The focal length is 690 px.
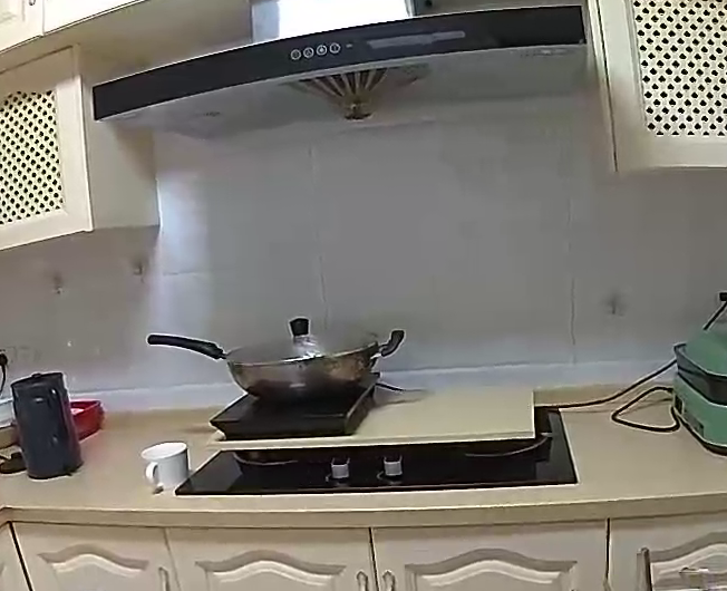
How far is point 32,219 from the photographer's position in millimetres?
1471

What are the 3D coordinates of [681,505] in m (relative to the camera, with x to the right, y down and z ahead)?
(0.516, 0.327, 0.990)

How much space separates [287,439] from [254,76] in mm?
658

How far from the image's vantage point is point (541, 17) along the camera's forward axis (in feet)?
3.344

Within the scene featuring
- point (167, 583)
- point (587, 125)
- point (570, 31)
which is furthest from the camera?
point (587, 125)

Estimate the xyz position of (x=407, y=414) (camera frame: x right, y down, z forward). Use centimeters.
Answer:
(8.8, 23.7, 136.6)

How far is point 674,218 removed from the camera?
1.474m

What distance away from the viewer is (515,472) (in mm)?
1174

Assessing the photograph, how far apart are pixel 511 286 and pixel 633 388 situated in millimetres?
376

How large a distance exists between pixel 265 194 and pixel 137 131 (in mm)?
373

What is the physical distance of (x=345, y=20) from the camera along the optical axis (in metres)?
1.212

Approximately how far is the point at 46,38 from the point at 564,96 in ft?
3.827

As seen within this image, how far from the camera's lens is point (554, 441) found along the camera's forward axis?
1298 millimetres

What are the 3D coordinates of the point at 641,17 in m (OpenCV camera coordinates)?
(0.508, -0.544, 1.153)

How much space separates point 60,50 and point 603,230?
4.309ft

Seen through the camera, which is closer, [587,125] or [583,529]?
[583,529]

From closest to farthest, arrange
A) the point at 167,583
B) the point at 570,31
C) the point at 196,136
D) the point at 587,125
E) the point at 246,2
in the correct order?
1. the point at 570,31
2. the point at 167,583
3. the point at 246,2
4. the point at 587,125
5. the point at 196,136

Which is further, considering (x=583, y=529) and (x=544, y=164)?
(x=544, y=164)

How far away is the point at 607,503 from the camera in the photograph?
1.014 m

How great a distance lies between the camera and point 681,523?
996mm

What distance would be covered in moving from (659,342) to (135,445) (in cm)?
127.6

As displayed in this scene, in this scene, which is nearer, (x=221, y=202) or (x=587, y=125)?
(x=587, y=125)

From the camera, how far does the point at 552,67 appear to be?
1.214 meters
